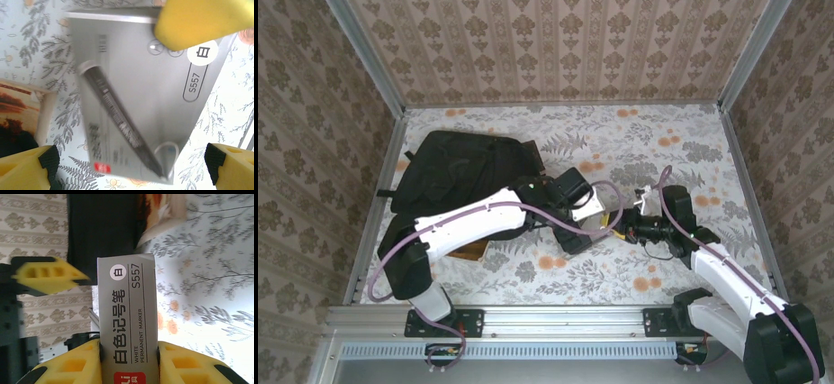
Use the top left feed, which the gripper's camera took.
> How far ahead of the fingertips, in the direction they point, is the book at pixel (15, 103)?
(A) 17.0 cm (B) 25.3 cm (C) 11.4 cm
C
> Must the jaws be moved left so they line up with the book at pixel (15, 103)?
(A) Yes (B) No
A
